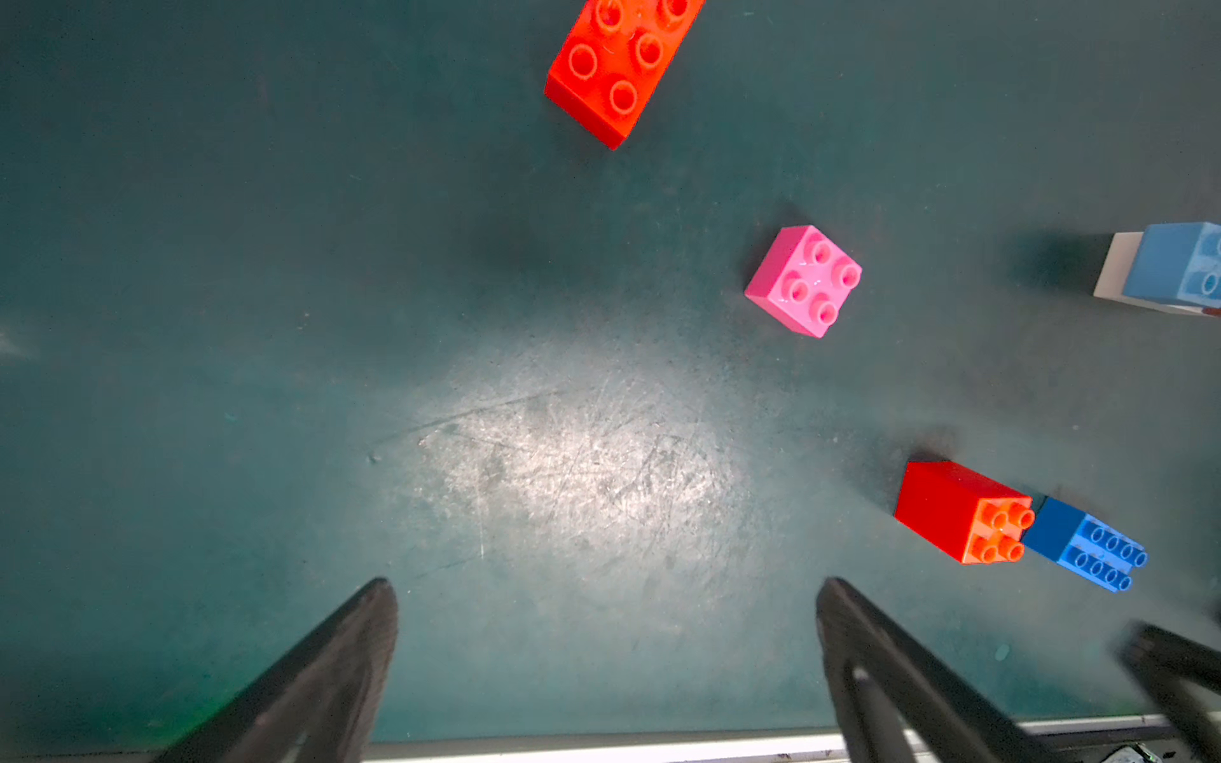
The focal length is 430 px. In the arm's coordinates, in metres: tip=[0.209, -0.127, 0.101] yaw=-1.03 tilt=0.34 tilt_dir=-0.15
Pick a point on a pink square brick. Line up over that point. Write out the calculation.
Pink square brick: pixel (803, 281)
Going straight down, the gripper lands at: (558, 453)
Gap right in the image ≈ 0.093 m
Gap up in the image ≈ 0.066 m
Image right, in the arm's axes = (cos(yaw), sin(yaw)) = (cos(-1.03), sin(-1.03)) = (0.515, -0.857)
Image up, in the arm's axes = (-sin(yaw), cos(yaw)) = (0.857, 0.515)
Move = gap right × image right + gap up × image up = 0.093 × (0.515, -0.857) + 0.066 × (0.857, 0.515) = (0.104, -0.046) m
Target = tip + move = (0.209, -0.127) + (0.104, -0.046) = (0.313, -0.173) m
Distance to move = √(0.104² + (-0.046)²) = 0.114 m
Lined up to begin with (within 0.02 m)? 0.114 ≥ 0.02, so no
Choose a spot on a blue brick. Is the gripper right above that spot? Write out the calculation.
Blue brick: pixel (1070, 536)
Going straight down, the gripper lands at: (558, 453)
Gap right in the image ≈ 0.276 m
Gap up in the image ≈ -0.062 m
Image right, in the arm's axes = (cos(yaw), sin(yaw)) = (cos(-1.03), sin(-1.03)) = (0.515, -0.857)
Image up, in the arm's axes = (-sin(yaw), cos(yaw)) = (0.857, 0.515)
Move = gap right × image right + gap up × image up = 0.276 × (0.515, -0.857) + (-0.062) × (0.857, 0.515) = (0.089, -0.268) m
Target = tip + move = (0.209, -0.127) + (0.089, -0.268) = (0.298, -0.395) m
Distance to move = √(0.089² + (-0.268)²) = 0.282 m
Lined up (within 0.02 m)? 0.282 ≥ 0.02, so no
